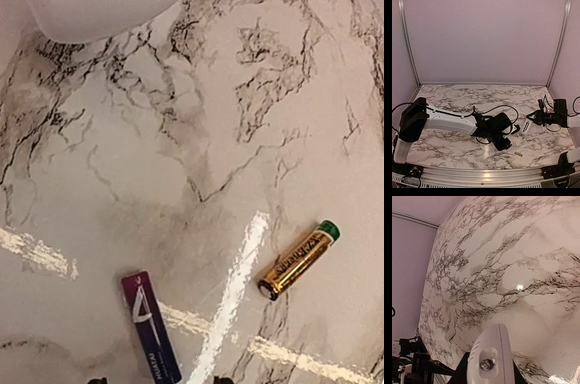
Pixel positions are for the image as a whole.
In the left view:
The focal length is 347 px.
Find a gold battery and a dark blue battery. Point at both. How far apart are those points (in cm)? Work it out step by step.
Gold battery: pixel (298, 261), depth ≈ 12.9 cm
Dark blue battery: pixel (151, 328), depth ≈ 11.6 cm
Difference in the image plane ≈ 6.2 cm
Depth difference = 12.9 − 11.6 = 1.3 cm
Straight-line distance = √(difference in the image plane² + depth difference²) = √(6.2² + 1.3²) = 6.3 cm
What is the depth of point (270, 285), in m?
0.126
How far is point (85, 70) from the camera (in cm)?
13.7
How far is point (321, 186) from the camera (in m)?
0.146
